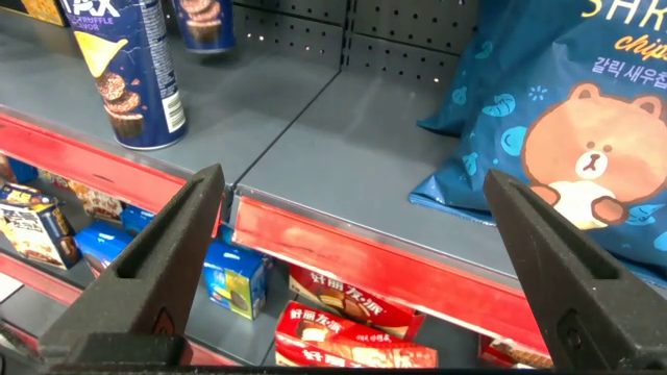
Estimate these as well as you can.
Measure the straight-line distance from the surface at 609,39 to the bear located at 584,115. Tell me briefly.
~4.5 centimetres
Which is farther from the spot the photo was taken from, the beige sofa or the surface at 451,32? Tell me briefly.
No beige sofa in view, so I can't say.
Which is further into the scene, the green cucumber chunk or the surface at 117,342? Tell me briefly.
I don't see a green cucumber chunk.
Along the viewing direction, how far away is the surface at 477,305? Tell me briefly.
Around 24.1 centimetres.
